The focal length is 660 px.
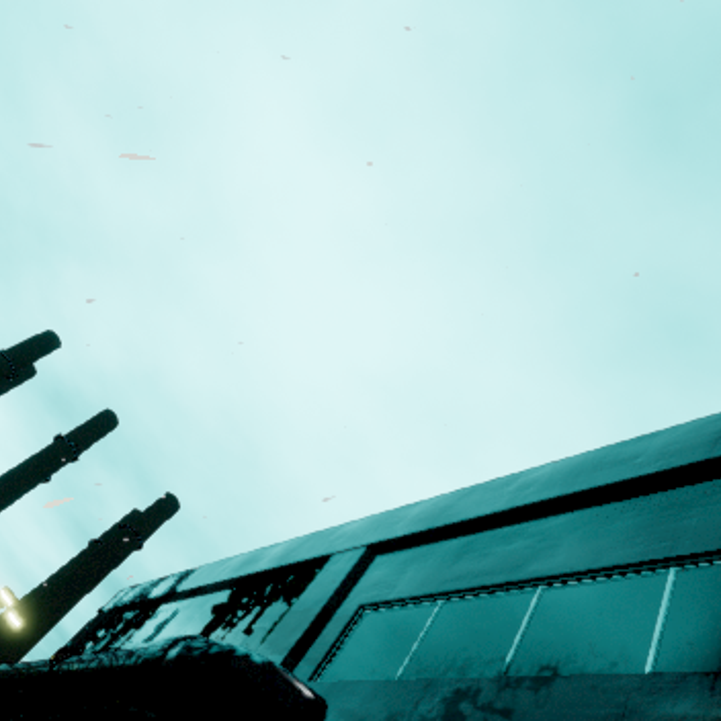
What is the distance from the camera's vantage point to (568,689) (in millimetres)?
6089

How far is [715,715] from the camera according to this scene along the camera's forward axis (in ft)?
16.7

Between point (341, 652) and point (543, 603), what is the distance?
3096mm

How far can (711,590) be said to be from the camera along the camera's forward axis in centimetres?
645

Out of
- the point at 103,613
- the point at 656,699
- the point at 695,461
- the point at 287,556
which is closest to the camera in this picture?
the point at 656,699

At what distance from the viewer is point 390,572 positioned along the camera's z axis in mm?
10252

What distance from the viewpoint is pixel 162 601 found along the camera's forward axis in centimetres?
1606

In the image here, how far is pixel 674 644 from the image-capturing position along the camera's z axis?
20.0 ft

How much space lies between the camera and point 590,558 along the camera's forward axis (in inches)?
303

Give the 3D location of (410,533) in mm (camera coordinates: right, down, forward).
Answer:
(695, 2783, 10473)

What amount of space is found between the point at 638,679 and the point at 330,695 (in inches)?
151

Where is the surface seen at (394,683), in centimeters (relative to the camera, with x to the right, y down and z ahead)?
(33, 376, 759)

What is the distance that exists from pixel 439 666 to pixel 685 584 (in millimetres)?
2730

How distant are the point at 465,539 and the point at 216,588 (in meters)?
7.12

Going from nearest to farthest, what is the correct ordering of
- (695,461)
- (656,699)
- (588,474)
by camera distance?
(656,699)
(695,461)
(588,474)

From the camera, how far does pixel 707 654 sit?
582 centimetres

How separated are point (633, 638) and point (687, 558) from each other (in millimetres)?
1019

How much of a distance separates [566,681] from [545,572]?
1804 millimetres

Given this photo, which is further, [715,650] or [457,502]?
[457,502]

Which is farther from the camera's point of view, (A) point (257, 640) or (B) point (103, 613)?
(B) point (103, 613)

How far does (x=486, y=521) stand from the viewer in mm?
9608

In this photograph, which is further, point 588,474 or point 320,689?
point 588,474

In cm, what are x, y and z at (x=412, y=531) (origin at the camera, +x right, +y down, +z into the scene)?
(73, 275, 1048)
